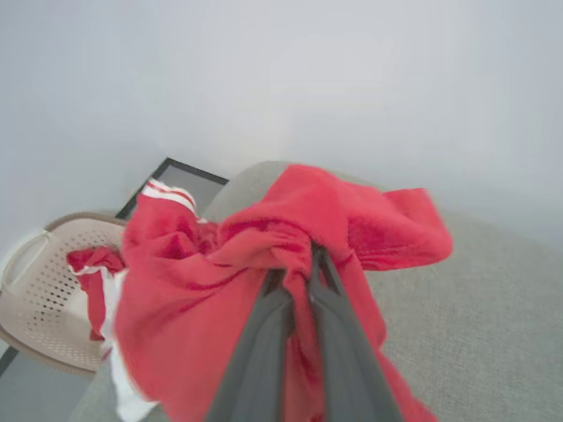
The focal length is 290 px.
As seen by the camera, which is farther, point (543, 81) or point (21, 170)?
point (21, 170)

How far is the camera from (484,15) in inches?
11.14

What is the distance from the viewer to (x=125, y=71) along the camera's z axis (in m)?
0.604

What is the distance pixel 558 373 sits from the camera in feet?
0.754

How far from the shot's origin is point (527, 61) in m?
0.294

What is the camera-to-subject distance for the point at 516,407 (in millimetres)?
215

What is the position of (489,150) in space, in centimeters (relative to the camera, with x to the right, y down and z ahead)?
(30.2, -8.8, 39.2)

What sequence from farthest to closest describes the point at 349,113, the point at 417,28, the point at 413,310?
the point at 349,113, the point at 417,28, the point at 413,310

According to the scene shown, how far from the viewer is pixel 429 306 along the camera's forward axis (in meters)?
0.270

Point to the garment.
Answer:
(214, 303)

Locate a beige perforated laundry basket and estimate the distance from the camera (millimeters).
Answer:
(44, 293), 573 millimeters

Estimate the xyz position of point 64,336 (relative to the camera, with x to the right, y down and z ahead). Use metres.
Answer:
(-0.420, 0.243, 0.567)

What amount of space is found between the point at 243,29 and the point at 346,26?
15.0 cm

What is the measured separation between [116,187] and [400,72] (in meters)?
0.669

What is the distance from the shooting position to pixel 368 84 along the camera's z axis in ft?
1.305

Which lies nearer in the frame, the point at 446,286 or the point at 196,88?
the point at 446,286

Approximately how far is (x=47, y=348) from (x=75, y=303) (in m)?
0.135

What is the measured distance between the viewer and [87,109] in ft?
1.859

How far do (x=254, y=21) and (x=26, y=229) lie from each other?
21.01 inches
